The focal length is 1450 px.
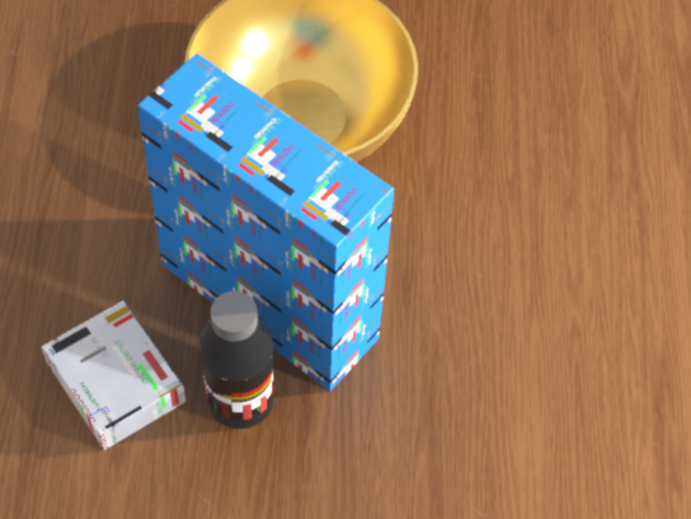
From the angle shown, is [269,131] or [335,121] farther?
[335,121]

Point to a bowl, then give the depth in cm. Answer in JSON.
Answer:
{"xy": [316, 57], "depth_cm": 119.6}

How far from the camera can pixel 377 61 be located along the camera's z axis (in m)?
1.18

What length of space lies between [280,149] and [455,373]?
0.24m

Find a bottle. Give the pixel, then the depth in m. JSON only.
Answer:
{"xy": [238, 361], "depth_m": 0.953}

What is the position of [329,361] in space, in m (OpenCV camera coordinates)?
(-0.011, 0.071, 1.013)

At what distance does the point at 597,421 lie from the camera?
104.6 centimetres

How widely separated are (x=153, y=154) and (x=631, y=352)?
38.3 cm

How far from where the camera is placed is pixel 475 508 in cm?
100.9

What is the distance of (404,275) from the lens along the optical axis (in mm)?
1104

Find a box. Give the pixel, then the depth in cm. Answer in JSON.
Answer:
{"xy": [267, 216], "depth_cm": 91.7}

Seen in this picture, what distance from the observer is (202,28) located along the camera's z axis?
1.14 m

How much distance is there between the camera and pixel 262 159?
91.2 cm

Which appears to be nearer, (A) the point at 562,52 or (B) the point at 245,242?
(B) the point at 245,242

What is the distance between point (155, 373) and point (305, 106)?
0.28 meters

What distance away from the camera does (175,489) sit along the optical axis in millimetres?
1010

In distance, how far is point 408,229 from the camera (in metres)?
1.13

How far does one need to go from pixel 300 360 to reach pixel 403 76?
0.25 meters

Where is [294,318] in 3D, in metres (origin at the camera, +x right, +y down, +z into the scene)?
(-0.036, 0.041, 1.002)
